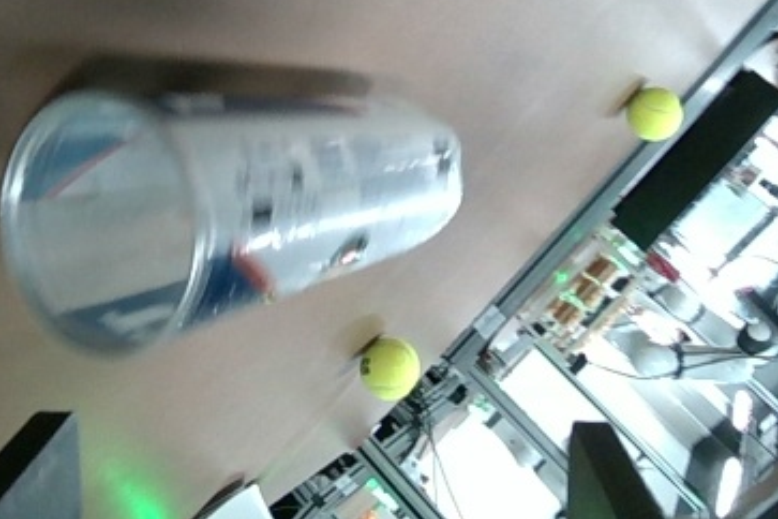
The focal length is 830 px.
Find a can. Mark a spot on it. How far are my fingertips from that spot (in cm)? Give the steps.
Where the fingertips would meet: at (325, 465), depth ≈ 16.4 cm
Can: at (159, 215), depth ≈ 23.5 cm
Forward = object depth − fingertip depth = 23.5 − 16.4 = 7.1 cm
Right of the fingertips ≈ -5.1 cm
Down from the fingertips ≈ -4.4 cm
Distance = √(forward² + right² + down²) = √(7.1² + (-5.1)² + (-4.4)²) = 9.8 cm
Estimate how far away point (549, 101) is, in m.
0.722
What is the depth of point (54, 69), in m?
0.234
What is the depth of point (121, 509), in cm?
61.9
